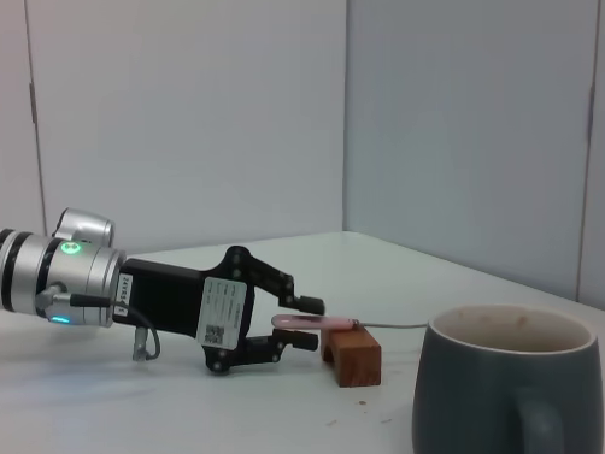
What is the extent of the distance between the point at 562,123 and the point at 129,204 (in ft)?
1.683

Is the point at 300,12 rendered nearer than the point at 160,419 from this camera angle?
No

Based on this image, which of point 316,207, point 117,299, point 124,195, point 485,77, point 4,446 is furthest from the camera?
point 316,207

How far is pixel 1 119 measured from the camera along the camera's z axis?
83.8cm

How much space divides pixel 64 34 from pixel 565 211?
1.910 feet

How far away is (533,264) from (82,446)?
1.643ft

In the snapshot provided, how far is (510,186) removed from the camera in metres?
0.770

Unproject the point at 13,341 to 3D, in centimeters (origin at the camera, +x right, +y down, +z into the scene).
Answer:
(-23.7, 9.4, 59.4)

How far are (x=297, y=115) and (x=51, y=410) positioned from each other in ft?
1.984

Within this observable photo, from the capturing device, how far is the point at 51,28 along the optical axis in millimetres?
841

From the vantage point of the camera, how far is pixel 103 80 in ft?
2.870

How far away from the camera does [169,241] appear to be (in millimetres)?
946

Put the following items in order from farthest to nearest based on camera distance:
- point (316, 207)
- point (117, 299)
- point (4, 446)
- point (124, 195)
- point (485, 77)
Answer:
1. point (316, 207)
2. point (124, 195)
3. point (485, 77)
4. point (117, 299)
5. point (4, 446)

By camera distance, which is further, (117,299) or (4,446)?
(117,299)

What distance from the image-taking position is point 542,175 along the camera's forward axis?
28.76 inches

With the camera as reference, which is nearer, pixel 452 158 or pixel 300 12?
pixel 452 158

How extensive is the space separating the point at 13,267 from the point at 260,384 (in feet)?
0.612

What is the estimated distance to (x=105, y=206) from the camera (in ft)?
2.965

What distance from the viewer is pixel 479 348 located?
12.85 inches

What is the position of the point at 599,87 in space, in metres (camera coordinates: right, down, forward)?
(0.263, -0.123, 0.664)

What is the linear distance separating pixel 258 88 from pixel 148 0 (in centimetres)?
17.3

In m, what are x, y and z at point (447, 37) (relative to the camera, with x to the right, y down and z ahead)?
(0.161, -0.210, 0.827)

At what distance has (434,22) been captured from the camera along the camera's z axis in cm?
84.4
